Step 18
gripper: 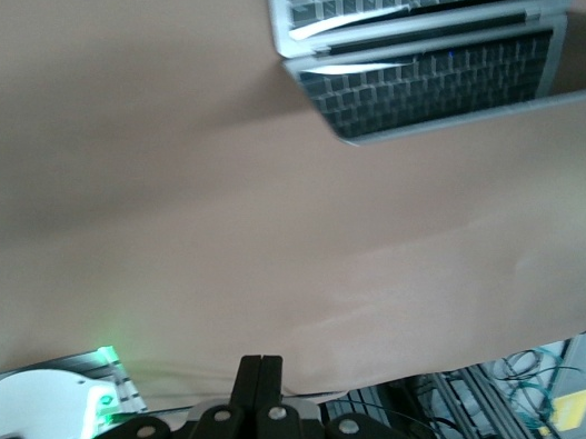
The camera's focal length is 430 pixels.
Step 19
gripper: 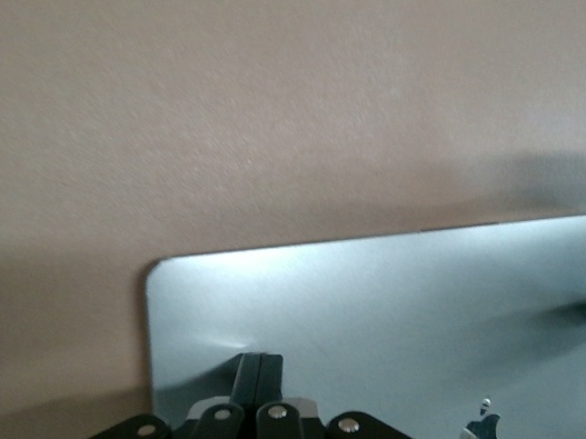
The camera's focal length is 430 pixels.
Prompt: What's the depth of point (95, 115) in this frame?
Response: 142mm or so.

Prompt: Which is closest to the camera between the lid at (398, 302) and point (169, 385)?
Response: Point (169, 385) is closest.

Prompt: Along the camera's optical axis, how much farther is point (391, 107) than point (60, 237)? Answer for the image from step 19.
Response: Estimated 60mm.

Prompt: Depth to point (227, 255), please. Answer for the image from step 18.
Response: It's roughly 527mm from the lens.

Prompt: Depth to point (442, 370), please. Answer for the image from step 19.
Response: Close to 208mm.

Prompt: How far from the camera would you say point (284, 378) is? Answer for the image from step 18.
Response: Close to 691mm.

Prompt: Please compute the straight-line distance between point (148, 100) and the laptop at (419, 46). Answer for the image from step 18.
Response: Around 271mm.

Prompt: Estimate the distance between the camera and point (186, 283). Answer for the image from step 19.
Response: Point (186, 283) sits about 153mm away.

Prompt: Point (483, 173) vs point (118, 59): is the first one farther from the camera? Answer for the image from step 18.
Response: yep

